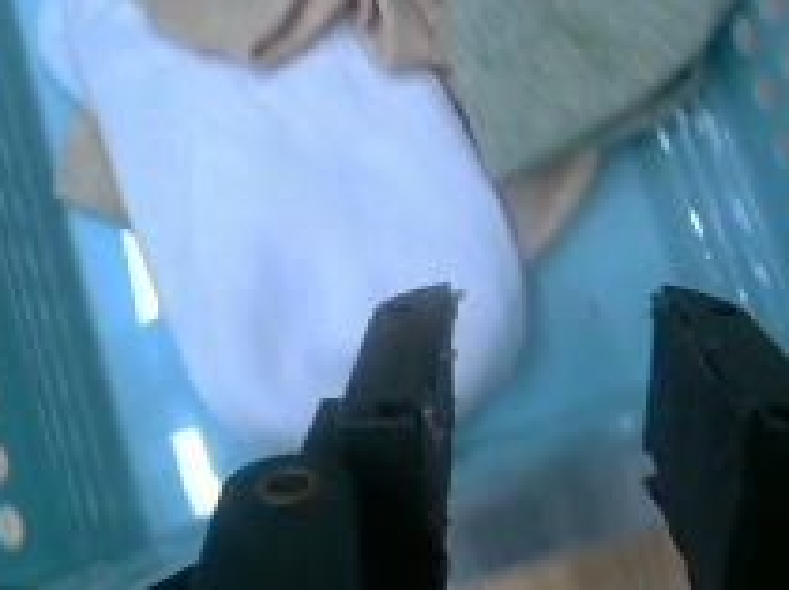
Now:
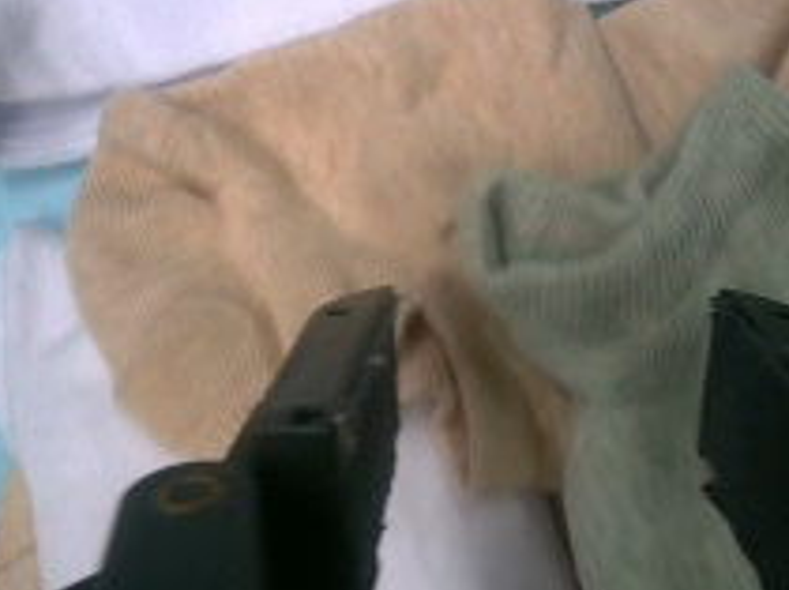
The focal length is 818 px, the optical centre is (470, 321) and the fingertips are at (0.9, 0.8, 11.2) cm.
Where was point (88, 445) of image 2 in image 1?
[130, 58]
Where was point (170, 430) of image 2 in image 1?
[185, 29]
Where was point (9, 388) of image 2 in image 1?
[69, 46]
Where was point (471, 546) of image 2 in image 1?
[392, 105]
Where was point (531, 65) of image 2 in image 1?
out of view
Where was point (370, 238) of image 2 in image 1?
out of view
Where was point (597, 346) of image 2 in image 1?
out of view
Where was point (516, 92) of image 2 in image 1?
out of view
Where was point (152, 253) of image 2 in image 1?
out of view
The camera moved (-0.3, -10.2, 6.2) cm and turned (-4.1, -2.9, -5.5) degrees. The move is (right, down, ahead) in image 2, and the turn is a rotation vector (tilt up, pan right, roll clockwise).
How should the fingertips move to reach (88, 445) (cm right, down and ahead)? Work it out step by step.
In image 1: (130, 58)
Lens distortion: small
Without the rotation = (130, 58) rotated by (4.1, 2.9, 5.5) degrees = (199, -32)
Parallax in y = -32 - 445 = -477 px
Pixels from centre = -32 - 321 = -353 px
Depth = (focal length * move down - pixels from centre * move ahead) / parallax = (818 * (-10.2) - (-353) * 6.2) / (-477) = (-8343.6 - (-2188.6)) / (-477) = -6155 / (-477) = 12.9 cm
Right of the camera = (x - centre x) * depth / focal length = (88 - 470) * 12.9 / 818 = -6.0 cm
Down from the camera = (y - centre y) * depth / focal length = (445 - 321) * 12.9 / 818 = 2.0 cm
From the fingertips = (right, down, depth) - fingertips = (-6.0, 2.0, 12.9) - (0.9, 0.8, 11.2) = (-6.9, 1.2, 1.7) cm
Between the fingers? no
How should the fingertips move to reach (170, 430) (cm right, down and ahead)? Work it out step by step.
In image 1: (185, 29)
Lens distortion: small
Without the rotation = (185, 29) rotated by (4.1, 2.9, 5.5) degrees = (255, -58)
Parallax in y = -58 - 430 = -488 px
Pixels from centre = -58 - 321 = -379 px
Depth = (focal length * move down - pixels from centre * move ahead) / parallax = (818 * (-10.2) - (-379) * 6.2) / (-488) = (-8343.6 - (-2349.8)) / (-488) = -5993.8 / (-488) = 12.3 cm
Right of the camera = (x - centre x) * depth / focal length = (170 - 470) * 12.3 / 818 = -4.5 cm
Down from the camera = (y - centre y) * depth / focal length = (430 - 321) * 12.3 / 818 = 1.6 cm
From the fingertips = (right, down, depth) - fingertips = (-4.5, 1.6, 12.3) - (0.9, 0.8, 11.2) = (-5.4, 0.8, 1.1) cm
Between the fingers? no
